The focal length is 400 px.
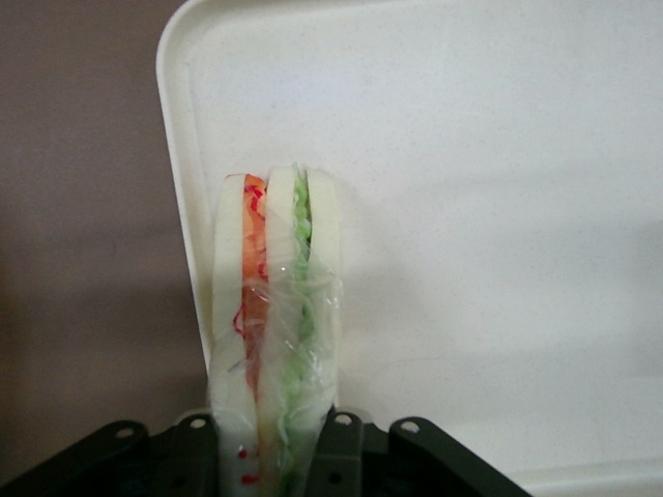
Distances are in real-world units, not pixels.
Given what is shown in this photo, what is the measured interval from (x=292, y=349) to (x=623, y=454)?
0.202 m

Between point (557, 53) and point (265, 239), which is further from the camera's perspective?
point (557, 53)

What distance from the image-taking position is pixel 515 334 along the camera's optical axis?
0.664 ft

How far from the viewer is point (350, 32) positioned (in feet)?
0.604

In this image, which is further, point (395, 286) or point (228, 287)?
point (395, 286)

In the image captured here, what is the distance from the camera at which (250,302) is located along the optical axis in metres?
0.130

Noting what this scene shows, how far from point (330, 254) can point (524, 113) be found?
12.2 cm

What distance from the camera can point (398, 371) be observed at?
205mm

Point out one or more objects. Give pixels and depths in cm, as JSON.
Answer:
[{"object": "sandwich", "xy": [274, 321], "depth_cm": 12.5}]

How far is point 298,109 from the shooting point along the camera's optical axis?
0.617 ft

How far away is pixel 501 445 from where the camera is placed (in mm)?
210

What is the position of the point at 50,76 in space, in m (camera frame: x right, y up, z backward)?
(-0.135, 0.084, -0.190)

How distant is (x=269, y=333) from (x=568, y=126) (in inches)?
6.67

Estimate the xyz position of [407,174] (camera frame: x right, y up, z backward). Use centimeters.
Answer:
(3.5, 3.8, -19.2)

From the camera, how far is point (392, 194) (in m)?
0.193

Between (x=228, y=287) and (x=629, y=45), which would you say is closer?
(x=228, y=287)

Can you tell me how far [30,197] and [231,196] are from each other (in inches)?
4.41

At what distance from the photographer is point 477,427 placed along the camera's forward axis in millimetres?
209
